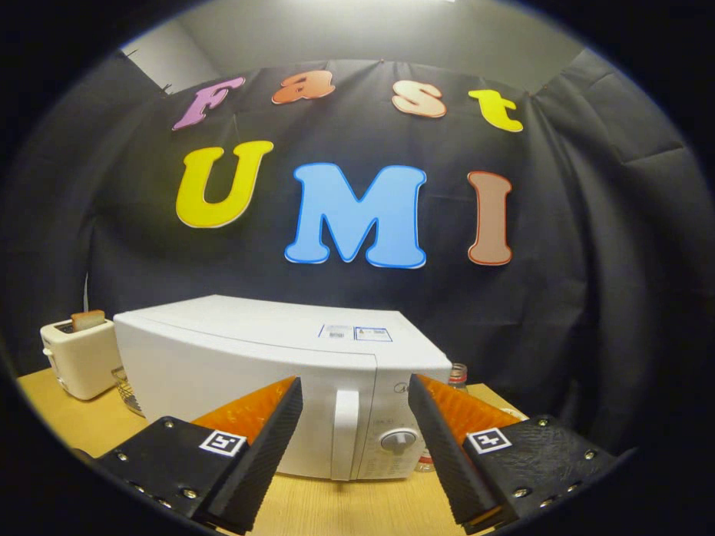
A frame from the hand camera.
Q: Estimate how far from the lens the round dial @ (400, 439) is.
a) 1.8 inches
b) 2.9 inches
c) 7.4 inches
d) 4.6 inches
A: c) 7.4 inches
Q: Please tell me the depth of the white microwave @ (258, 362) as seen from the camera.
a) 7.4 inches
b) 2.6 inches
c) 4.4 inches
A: a) 7.4 inches
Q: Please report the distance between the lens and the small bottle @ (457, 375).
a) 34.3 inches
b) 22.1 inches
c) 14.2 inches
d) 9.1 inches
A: d) 9.1 inches
